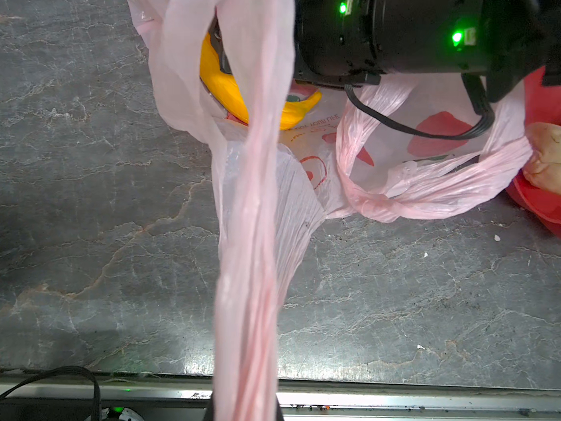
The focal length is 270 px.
What's the distance from my viewpoint to the spot at pixel column 39, row 42? Roughly is fine.
Answer:
about 26 cm
Report the point-to-point distance between the spot at pixel column 75, row 407 and the spot at pixel column 48, row 395. Roughly is fine.
Answer:
about 3 cm
What is the true 3D distance from the spot at pixel column 39, row 42 to the spot at pixel column 282, row 341? Roughly is fine.
Answer:
about 40 cm
How far is the spot at pixel column 38, row 406 from me, looking through this camera? Roughly is fine.
Answer:
about 20 cm
Estimate depth: the spot at pixel column 282, row 341. Roughly is fine.
Answer:
about 27 cm
